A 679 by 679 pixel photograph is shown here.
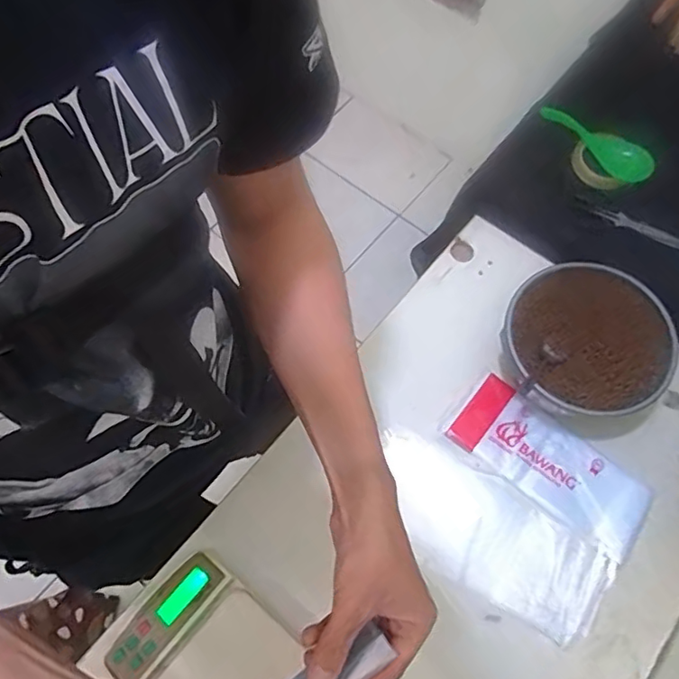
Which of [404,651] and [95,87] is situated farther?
[404,651]

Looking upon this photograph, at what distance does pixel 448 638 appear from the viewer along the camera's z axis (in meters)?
0.630

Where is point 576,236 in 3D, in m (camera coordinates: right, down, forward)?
(0.375, -0.161, 0.902)

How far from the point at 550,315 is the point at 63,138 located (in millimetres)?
643

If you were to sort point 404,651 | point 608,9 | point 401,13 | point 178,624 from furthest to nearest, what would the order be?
point 401,13
point 608,9
point 178,624
point 404,651

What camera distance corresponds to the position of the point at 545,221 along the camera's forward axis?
92.9 centimetres

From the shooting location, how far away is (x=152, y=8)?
0.215 meters

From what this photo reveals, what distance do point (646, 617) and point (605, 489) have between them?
145 millimetres

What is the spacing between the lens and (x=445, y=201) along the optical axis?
171.7 centimetres

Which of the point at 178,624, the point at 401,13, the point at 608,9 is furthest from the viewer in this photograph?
the point at 401,13

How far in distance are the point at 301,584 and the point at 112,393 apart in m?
0.426

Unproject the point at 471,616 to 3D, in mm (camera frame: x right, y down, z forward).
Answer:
(151, 318, 639)

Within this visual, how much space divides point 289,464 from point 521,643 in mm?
338

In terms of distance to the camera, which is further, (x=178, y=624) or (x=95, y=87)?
(x=178, y=624)

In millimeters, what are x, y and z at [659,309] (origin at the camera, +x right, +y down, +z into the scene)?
(389, -35, 691)

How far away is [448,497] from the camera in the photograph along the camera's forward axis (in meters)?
0.697

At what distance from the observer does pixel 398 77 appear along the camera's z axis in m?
1.726

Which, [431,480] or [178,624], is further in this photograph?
[431,480]

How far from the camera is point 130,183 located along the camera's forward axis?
241mm

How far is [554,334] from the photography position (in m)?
0.725

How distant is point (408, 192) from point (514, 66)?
43.7cm

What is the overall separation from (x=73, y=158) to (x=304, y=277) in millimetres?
233

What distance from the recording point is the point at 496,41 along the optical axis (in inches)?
59.07
